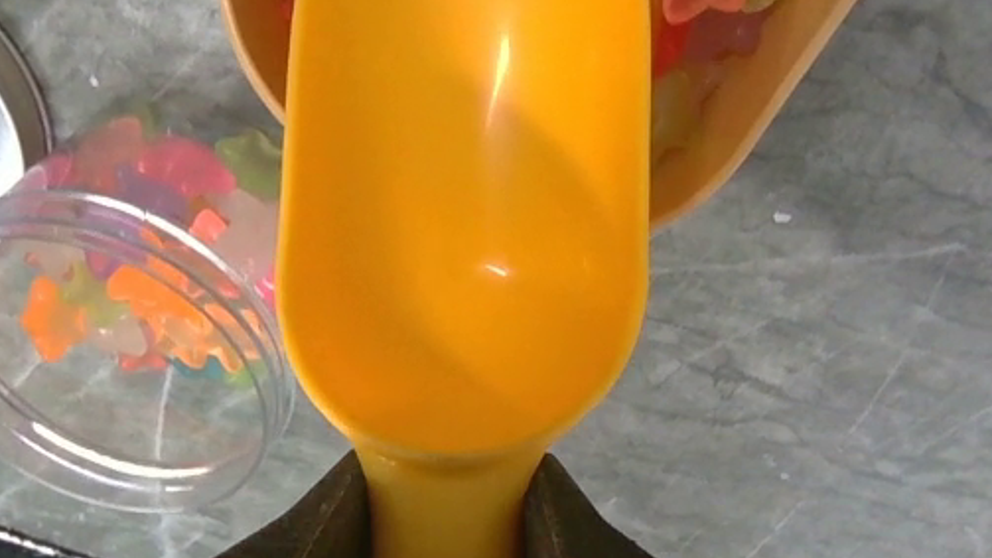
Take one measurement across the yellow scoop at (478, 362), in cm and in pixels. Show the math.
Physical size ~ 5.0 cm
Edge pixels: (292, 362), (624, 362)
Size in pixels = 624 - 292 = 332 px
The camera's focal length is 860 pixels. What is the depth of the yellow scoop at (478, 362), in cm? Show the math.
Distance = focal length * physical size / size in pixels = 860 * 5.0 / 332 = 13.0 cm
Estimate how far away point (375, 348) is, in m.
0.12
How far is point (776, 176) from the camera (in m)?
0.21
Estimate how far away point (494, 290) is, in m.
0.12
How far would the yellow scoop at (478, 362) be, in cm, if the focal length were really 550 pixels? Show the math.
Distance = focal length * physical size / size in pixels = 550 * 5.0 / 332 = 8.3 cm
